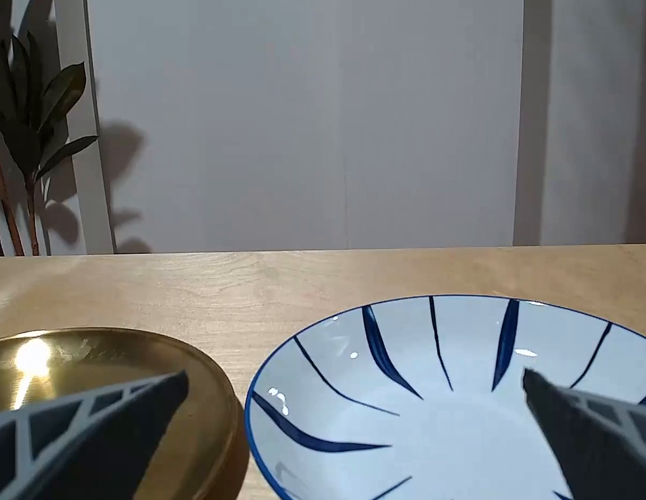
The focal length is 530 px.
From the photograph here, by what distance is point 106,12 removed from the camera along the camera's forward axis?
5.129 ft

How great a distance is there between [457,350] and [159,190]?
5.166ft

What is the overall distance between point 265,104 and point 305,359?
1.467 m

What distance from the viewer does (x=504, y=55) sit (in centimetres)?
138.2

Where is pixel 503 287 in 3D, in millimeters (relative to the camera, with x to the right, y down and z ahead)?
(148, 31, 420)

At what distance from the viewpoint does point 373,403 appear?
0.261 meters

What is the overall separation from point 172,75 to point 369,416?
5.182 ft

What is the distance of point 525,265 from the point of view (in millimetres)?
466

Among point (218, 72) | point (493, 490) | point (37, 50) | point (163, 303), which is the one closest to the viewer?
point (493, 490)

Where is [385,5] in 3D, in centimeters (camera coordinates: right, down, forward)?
(16.5, -65.8, 135.7)

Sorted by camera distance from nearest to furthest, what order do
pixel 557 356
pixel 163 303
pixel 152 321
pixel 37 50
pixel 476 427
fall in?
pixel 476 427, pixel 557 356, pixel 152 321, pixel 163 303, pixel 37 50

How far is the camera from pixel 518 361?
0.285 metres

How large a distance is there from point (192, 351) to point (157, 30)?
1.533 meters

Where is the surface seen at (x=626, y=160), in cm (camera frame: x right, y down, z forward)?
(101.6, -29.8, 164.0)

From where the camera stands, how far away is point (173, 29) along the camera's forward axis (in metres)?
1.573

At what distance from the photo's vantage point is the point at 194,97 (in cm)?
163.3

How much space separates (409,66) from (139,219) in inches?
39.77

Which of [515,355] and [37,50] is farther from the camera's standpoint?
[37,50]

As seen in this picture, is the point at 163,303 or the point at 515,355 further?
the point at 163,303

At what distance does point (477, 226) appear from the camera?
60.20 inches

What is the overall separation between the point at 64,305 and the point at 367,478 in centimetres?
31.7

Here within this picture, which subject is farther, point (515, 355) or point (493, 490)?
point (515, 355)

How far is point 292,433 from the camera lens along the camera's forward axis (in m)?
0.227
